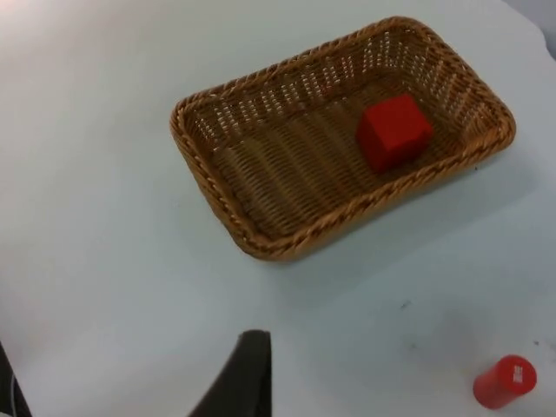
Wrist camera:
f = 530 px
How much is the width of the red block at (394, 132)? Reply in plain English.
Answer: Just about 0.069 meters.
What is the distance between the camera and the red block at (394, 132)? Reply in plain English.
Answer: 0.497 meters, roughly.
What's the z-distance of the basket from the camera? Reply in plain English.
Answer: About 0.559 meters from the camera.
